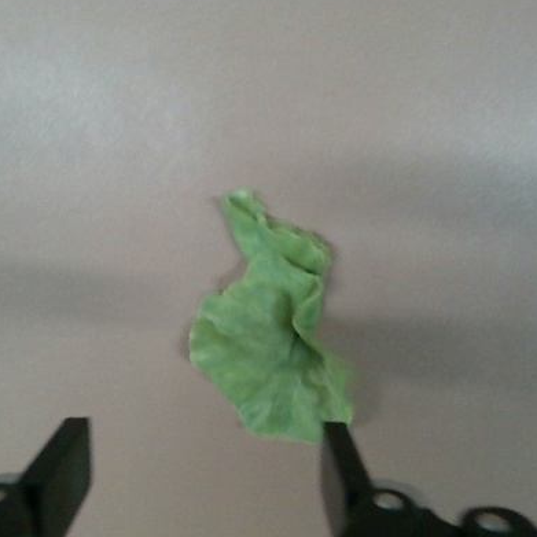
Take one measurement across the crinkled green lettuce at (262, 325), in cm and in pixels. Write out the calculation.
Actual size ≈ 14.8 cm
Edges: (241, 191), (281, 437)
Apparent size = √((281 - 241)² + (437 - 191)²) = 249 px
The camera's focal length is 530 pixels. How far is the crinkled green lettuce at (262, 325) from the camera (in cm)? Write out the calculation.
Depth = focal length × actual size / apparent size = 530 × 14.8 / 249 = 31.5 cm
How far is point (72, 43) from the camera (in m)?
0.282
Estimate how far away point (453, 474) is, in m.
0.321
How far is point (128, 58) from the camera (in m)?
0.282
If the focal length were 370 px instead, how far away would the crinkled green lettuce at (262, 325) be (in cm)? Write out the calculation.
Depth = focal length × actual size / apparent size = 370 × 14.8 / 249 = 22.0 cm
